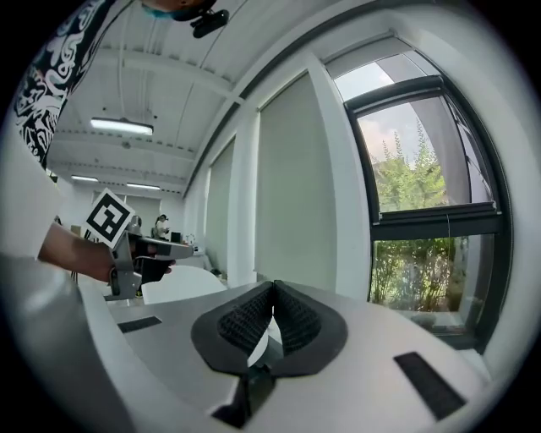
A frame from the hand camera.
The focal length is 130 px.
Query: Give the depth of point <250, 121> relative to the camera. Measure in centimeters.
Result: Depth: 126 cm.
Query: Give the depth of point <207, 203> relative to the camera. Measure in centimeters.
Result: Depth: 281 cm.
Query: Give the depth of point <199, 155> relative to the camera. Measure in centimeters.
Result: Depth: 261 cm.
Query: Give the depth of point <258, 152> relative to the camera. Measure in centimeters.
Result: Depth: 128 cm.
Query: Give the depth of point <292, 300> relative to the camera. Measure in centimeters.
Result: Depth: 8 cm.
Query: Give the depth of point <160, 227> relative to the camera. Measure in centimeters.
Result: Depth: 343 cm.
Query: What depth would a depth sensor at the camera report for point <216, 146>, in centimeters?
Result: I'd estimate 218 cm.
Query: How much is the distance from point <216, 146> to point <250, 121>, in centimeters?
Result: That's roughly 126 cm.
